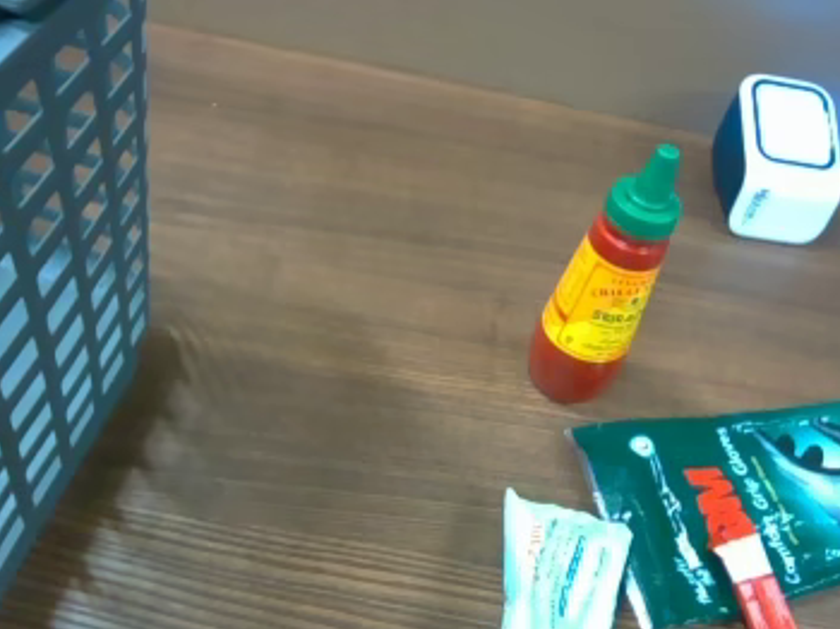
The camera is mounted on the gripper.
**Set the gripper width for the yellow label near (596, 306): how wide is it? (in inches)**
approx. 2.1 inches

